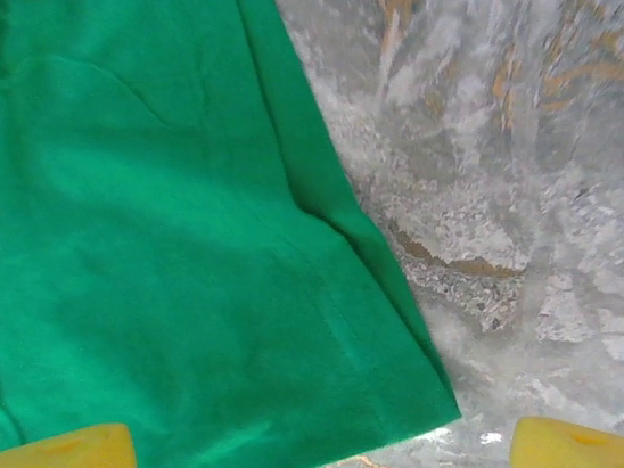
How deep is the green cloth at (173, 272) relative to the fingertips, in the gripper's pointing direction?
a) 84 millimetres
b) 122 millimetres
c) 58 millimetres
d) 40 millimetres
c
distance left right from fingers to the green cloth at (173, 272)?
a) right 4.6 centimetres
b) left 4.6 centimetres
b
